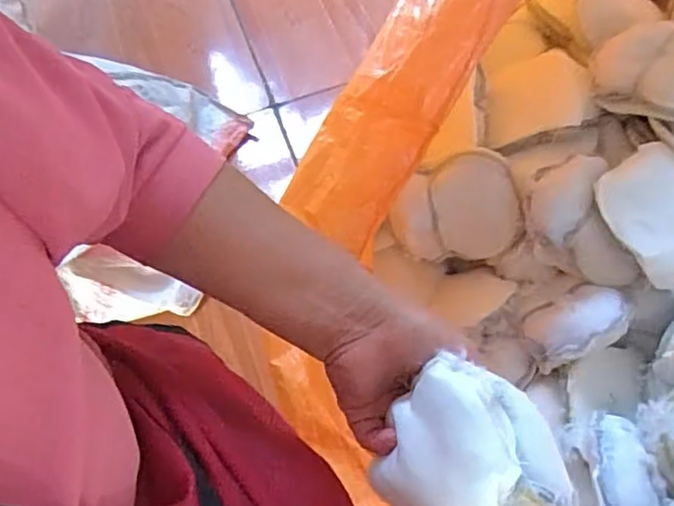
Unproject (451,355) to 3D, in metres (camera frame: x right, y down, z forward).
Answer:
(0.066, 0.060, 0.347)

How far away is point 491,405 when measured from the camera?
30.1 centimetres

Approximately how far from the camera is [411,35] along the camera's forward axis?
1.989 ft

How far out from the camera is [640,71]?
725 mm

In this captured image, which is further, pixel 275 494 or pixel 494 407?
pixel 275 494

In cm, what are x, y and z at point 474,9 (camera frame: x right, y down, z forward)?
(13.3, -23.2, 59.5)

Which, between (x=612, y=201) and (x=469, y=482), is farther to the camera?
(x=612, y=201)

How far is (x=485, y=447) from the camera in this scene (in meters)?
0.29

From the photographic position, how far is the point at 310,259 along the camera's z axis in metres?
0.37

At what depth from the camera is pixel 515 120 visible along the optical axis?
814mm

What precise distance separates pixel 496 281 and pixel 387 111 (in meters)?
0.30

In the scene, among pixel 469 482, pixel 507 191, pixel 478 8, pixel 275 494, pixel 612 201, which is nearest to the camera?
pixel 469 482

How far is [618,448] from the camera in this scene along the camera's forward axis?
621 millimetres

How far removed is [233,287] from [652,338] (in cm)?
57.5

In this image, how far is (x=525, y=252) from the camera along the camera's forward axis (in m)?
0.78

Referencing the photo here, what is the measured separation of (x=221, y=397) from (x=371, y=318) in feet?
0.41

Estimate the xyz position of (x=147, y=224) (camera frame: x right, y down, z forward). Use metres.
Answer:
(-0.111, -0.016, 0.358)

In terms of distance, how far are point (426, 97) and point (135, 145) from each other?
340 millimetres

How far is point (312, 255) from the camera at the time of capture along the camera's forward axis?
0.38 metres

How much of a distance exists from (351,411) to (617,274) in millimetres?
461

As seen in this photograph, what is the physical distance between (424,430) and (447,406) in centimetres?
2.2

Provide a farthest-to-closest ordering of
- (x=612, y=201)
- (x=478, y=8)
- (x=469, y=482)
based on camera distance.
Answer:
(x=612, y=201) > (x=478, y=8) > (x=469, y=482)

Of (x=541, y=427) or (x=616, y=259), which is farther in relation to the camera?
(x=616, y=259)
